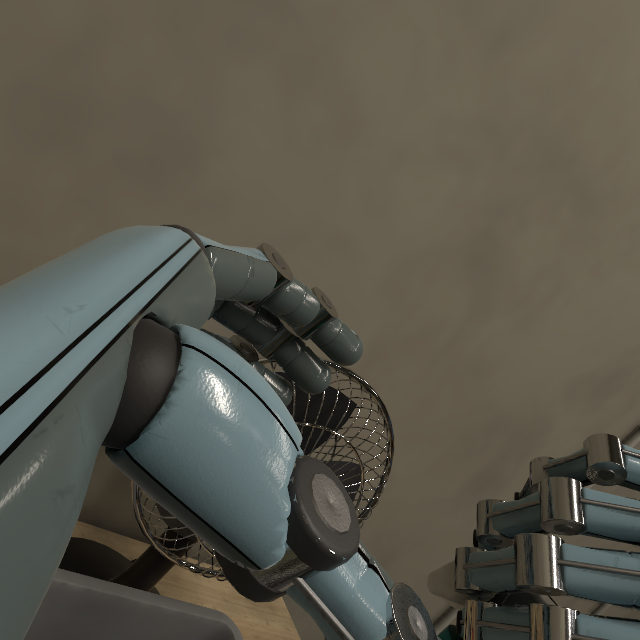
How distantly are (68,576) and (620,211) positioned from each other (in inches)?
35.04

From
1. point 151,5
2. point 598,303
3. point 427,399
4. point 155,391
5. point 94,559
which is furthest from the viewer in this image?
point 598,303

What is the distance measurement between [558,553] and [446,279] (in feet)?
2.118

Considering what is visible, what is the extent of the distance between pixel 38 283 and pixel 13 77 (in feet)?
1.628

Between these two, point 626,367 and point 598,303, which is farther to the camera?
point 626,367

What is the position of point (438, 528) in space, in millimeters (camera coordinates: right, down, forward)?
(231, 407, 1157)

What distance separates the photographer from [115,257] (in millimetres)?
116

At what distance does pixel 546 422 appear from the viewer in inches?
44.66

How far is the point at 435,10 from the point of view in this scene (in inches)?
24.82

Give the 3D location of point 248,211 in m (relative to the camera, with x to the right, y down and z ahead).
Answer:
(-0.079, -0.119, 0.652)

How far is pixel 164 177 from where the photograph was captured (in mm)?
595

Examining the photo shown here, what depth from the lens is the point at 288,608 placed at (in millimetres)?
1071

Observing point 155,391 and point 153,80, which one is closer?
point 155,391

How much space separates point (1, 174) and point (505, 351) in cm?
75.7

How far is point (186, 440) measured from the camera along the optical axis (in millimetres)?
104

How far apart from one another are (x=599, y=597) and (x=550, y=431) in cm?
102.0

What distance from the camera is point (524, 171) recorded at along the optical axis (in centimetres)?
79.6

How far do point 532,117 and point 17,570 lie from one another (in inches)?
31.82

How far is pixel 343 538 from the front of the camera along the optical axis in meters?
0.120

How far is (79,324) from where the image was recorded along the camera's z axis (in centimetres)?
9.1

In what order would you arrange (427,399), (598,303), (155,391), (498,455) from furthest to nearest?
(498,455)
(598,303)
(427,399)
(155,391)

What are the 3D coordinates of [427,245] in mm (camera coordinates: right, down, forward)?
(143, -99, 787)
